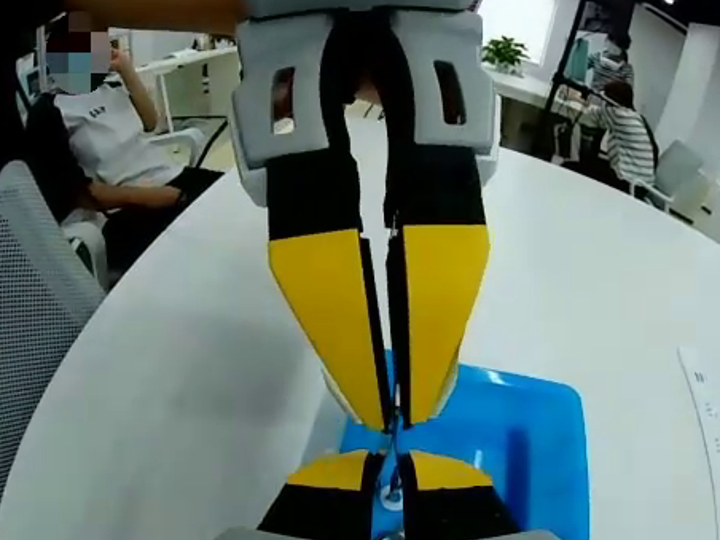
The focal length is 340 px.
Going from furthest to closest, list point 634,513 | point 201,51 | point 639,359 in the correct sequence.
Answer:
point 201,51
point 639,359
point 634,513

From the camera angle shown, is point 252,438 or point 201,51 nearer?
point 252,438

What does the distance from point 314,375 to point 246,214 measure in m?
0.20

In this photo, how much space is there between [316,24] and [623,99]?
2.19 metres

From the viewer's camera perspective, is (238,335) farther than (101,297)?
No

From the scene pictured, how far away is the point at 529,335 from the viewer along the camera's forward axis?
245 mm

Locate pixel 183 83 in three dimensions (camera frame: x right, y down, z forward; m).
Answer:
(-1.987, -2.103, 2.969)

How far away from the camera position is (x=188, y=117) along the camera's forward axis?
10.191 feet

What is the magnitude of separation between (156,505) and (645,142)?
7.072 ft

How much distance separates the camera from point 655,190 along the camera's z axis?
1.23 metres

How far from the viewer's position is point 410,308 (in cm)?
7.3

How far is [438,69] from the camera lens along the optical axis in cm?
8.8

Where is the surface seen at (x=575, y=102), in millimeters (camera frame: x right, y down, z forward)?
(1240, -1044, 1529)

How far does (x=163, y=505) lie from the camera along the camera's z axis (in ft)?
0.43

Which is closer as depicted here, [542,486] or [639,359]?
[542,486]

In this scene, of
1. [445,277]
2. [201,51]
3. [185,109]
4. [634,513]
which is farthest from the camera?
[185,109]

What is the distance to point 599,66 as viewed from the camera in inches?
47.95

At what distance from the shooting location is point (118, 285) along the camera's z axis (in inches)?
9.94

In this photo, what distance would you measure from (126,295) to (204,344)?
0.343 ft

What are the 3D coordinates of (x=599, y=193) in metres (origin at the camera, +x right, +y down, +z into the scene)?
(0.445, -0.158, 0.509)

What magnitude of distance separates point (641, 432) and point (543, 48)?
4.13m

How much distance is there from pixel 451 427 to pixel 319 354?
147mm

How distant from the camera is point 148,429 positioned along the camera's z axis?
0.17m
